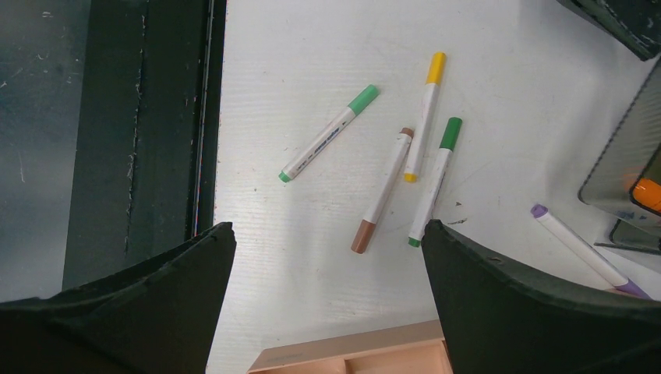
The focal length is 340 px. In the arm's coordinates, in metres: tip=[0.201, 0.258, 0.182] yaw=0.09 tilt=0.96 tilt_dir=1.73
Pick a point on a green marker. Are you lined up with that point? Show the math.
Green marker: pixel (368, 95)
Going straight down, the gripper lands at: (348, 221)
Error right in the picture ~ 0.020 m
Error up in the picture ~ 0.118 m
Picture right, in the arm's axes = (cos(yaw), sin(yaw)) = (cos(0.09), sin(0.09)) = (0.996, 0.090)
Picture up, in the arm's axes = (-sin(yaw), cos(yaw)) = (-0.090, 0.996)
Move = error right * picture right + error up * picture up = 0.020 * (0.996, 0.090) + 0.118 * (-0.090, 0.996) = (0.009, 0.119) m
New position = tip + move = (0.201, 0.258) + (0.009, 0.119) = (0.210, 0.377) m
Distance to move = sqrt(0.009**2 + 0.119**2) = 0.119 m
Lined up (within 0.02 m)? 0.119 >= 0.02, so no
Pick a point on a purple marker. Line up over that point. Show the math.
Purple marker: pixel (581, 248)
Going straight down, the gripper lands at: (348, 221)
Error right in the picture ~ 0.206 m
Error up in the picture ~ -0.026 m
Picture right, in the arm's axes = (cos(yaw), sin(yaw)) = (cos(0.09), sin(0.09)) = (0.996, 0.090)
Picture up, in the arm's axes = (-sin(yaw), cos(yaw)) = (-0.090, 0.996)
Move = error right * picture right + error up * picture up = 0.206 * (0.996, 0.090) + (-0.026) * (-0.090, 0.996) = (0.208, -0.007) m
New position = tip + move = (0.201, 0.258) + (0.208, -0.007) = (0.409, 0.251) m
Distance to move = sqrt(0.208**2 + (-0.007)**2) = 0.208 m
Already lined up (within 0.02 m)? 0.208 >= 0.02, so no
